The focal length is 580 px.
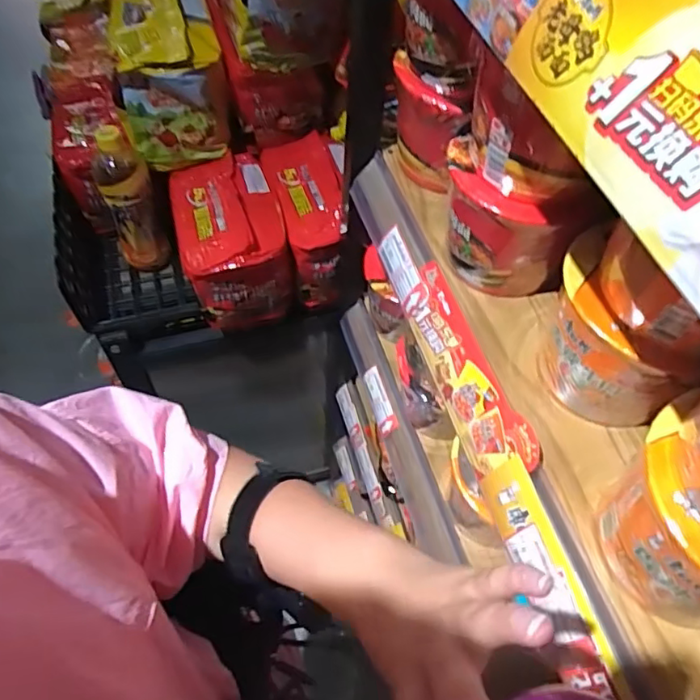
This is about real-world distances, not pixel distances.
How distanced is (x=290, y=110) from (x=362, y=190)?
0.775ft

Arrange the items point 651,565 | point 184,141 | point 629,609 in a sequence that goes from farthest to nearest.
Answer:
point 184,141 > point 629,609 > point 651,565

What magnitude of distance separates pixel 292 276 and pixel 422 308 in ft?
0.959

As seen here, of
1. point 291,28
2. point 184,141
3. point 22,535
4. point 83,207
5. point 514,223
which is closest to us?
point 22,535

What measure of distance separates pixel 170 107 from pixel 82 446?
547mm

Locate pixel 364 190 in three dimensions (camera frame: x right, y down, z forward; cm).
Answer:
(1.7, -17.8, 64.6)

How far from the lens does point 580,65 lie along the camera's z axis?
0.254m

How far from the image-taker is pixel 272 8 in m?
0.648

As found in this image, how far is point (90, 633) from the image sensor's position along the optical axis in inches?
9.97

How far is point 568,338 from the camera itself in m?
0.412

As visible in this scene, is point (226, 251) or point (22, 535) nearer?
point (22, 535)

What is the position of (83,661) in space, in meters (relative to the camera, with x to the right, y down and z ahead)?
(-0.113, 0.132, 0.245)

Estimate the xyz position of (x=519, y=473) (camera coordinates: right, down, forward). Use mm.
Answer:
(125, 91, 426)

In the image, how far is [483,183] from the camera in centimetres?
44.5

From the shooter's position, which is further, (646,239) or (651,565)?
(651,565)

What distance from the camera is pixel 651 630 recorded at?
370 mm

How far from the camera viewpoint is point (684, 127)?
0.702 feet

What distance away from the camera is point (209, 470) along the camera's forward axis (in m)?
0.377

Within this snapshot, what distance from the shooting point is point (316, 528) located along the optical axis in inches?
13.48

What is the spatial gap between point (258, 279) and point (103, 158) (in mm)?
244

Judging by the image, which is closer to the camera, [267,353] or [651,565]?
[651,565]

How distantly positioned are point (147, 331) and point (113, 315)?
4.9 centimetres

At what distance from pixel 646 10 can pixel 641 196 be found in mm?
71
